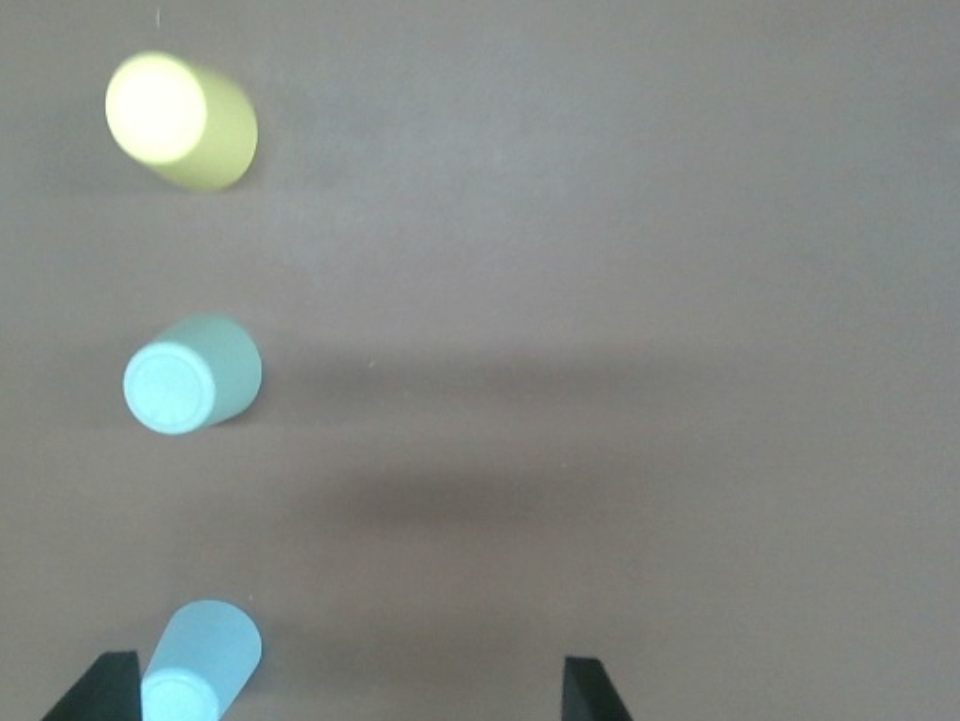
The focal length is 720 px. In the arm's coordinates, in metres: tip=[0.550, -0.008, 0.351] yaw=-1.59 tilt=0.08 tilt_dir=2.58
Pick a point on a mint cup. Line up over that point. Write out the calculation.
Mint cup: pixel (189, 375)
Going straight down, the gripper lands at: (407, 404)
Offset right in the image ≈ -0.125 m
Offset up in the image ≈ 0.035 m
Image right, in the arm's axes = (cos(yaw), sin(yaw)) = (cos(-1.59), sin(-1.59)) = (-0.019, -1.000)
Image up, in the arm's axes = (-sin(yaw), cos(yaw)) = (1.000, -0.019)
Move = offset right * image right + offset up * image up = -0.125 * (-0.019, -1.000) + 0.035 * (1.000, -0.019) = (0.037, 0.124) m
Goal = tip + move = (0.550, -0.008) + (0.037, 0.124) = (0.587, 0.116) m
Length of the move = sqrt(0.037^2 + 0.124^2) = 0.129 m
Already lined up (within 0.02 m)? 0.129 >= 0.02, so no
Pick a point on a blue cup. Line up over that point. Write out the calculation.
Blue cup: pixel (199, 670)
Going straight down, the gripper lands at: (407, 404)
Offset right in the image ≈ -0.136 m
Offset up in the image ≈ -0.162 m
Image right, in the arm's axes = (cos(yaw), sin(yaw)) = (cos(-1.59), sin(-1.59)) = (-0.019, -1.000)
Image up, in the arm's axes = (-sin(yaw), cos(yaw)) = (1.000, -0.019)
Move = offset right * image right + offset up * image up = -0.136 * (-0.019, -1.000) + (-0.162) * (1.000, -0.019) = (-0.159, 0.139) m
Goal = tip + move = (0.550, -0.008) + (-0.159, 0.139) = (0.391, 0.131) m
Length of the move = sqrt((-0.159)^2 + 0.139^2) = 0.211 m
Already lined up (within 0.02 m)? 0.211 >= 0.02, so no
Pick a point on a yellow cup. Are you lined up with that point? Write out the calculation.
Yellow cup: pixel (180, 123)
Going straight down, the gripper lands at: (407, 404)
Offset right in the image ≈ -0.119 m
Offset up in the image ≈ 0.175 m
Image right, in the arm's axes = (cos(yaw), sin(yaw)) = (cos(-1.59), sin(-1.59)) = (-0.019, -1.000)
Image up, in the arm's axes = (-sin(yaw), cos(yaw)) = (1.000, -0.019)
Move = offset right * image right + offset up * image up = -0.119 * (-0.019, -1.000) + 0.175 * (1.000, -0.019) = (0.177, 0.116) m
Goal = tip + move = (0.550, -0.008) + (0.177, 0.116) = (0.727, 0.108) m
Length of the move = sqrt(0.177^2 + 0.116^2) = 0.212 m
Lined up (within 0.02 m)? 0.212 >= 0.02, so no
